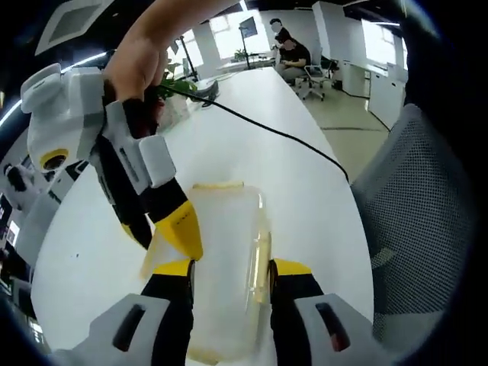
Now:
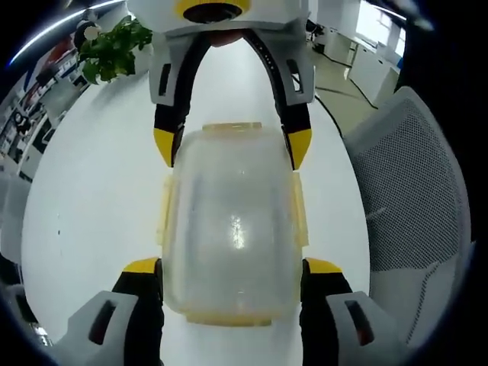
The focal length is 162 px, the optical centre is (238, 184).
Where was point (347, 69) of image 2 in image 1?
[366, 102]
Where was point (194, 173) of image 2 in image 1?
hidden
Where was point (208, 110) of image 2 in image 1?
[215, 165]
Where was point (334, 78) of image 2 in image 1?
[356, 115]
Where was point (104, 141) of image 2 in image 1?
hidden
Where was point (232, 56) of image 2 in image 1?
[245, 107]
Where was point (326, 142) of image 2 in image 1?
[330, 192]
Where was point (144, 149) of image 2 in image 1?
hidden
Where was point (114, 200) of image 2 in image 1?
[127, 239]
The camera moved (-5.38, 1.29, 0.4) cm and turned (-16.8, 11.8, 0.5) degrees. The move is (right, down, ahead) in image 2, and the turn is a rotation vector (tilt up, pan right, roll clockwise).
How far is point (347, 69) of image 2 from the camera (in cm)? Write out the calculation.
In image 1: (366, 102)
Lens distortion: too large to triangulate
Estimated depth ≈ 193.9 cm
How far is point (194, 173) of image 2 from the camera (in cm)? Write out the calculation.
In image 1: hidden, so can't triangulate
Estimated depth ≈ 17.0 cm
